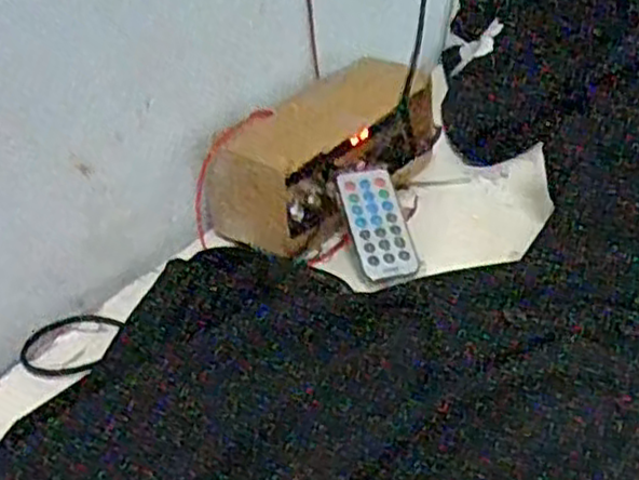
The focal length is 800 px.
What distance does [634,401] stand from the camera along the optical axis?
1.230 feet

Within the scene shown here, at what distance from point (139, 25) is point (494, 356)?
299 millimetres

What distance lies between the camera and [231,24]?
57.4 centimetres

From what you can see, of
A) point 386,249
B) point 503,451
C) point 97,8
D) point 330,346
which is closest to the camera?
point 503,451

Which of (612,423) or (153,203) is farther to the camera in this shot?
(153,203)

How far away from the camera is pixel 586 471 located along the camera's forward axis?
1.157 feet

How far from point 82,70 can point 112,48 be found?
26 millimetres

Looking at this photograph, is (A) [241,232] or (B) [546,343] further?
(A) [241,232]

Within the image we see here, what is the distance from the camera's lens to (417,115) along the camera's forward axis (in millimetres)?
621

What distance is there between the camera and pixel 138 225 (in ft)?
1.804

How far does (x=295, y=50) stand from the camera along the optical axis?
631 mm

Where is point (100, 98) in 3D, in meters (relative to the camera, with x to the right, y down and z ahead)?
(-0.133, -0.086, 0.492)

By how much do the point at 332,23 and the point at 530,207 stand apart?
22.2cm

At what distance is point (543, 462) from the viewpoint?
0.357 meters

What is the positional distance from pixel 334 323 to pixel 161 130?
0.702ft

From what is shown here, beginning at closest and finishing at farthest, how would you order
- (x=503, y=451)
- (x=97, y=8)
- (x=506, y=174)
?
(x=503, y=451) < (x=97, y=8) < (x=506, y=174)

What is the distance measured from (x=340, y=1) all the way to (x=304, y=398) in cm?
39.2

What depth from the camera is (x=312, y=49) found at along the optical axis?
64.2 cm

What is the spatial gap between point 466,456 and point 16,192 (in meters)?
0.292

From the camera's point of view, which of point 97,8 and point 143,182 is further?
point 143,182

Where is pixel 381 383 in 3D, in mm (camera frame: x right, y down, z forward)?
(30, 69, 384)

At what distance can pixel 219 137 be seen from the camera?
0.542 m

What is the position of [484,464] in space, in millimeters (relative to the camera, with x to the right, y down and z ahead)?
(74, 101, 357)
